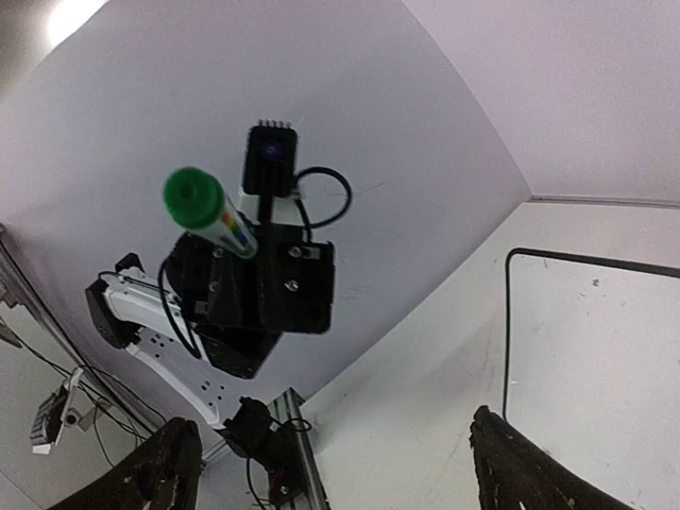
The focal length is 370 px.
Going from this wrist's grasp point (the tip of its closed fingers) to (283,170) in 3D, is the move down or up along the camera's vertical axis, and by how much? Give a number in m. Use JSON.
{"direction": "up", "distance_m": 0.111}

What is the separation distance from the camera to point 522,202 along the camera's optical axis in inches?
31.83

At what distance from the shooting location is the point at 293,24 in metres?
0.664

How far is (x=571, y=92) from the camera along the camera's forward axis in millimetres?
513

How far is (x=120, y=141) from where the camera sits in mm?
621

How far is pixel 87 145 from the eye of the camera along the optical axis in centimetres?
60.5

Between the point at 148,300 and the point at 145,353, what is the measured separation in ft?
0.416

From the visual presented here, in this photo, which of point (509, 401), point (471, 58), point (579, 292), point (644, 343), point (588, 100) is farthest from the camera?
point (471, 58)

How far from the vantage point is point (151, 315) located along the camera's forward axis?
38.3 centimetres

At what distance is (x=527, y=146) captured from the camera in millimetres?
727

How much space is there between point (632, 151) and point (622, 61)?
0.553 feet

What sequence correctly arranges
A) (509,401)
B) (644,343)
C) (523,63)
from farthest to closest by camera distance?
(523,63)
(509,401)
(644,343)

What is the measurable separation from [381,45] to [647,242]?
2.137 feet

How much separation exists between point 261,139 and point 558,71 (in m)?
0.576

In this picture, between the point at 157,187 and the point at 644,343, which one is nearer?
the point at 644,343

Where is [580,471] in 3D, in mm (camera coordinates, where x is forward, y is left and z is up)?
(242, -228, -197)

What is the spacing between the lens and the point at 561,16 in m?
0.413

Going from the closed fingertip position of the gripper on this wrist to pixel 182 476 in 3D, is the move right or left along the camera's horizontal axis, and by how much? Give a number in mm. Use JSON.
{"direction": "left", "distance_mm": 43}

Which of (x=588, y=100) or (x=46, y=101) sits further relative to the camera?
(x=46, y=101)

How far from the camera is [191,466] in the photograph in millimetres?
88

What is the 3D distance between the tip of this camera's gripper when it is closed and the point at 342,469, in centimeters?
49.7

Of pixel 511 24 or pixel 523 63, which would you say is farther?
pixel 523 63

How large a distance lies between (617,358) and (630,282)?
2.42 inches

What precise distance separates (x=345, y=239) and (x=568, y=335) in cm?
52.3

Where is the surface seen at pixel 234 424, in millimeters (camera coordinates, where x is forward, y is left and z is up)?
(519, 153, -262)

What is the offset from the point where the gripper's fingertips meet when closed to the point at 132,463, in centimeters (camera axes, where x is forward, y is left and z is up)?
(-2.9, 4.7, 0.5)

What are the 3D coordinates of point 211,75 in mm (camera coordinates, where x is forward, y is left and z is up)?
(645, 240, 362)
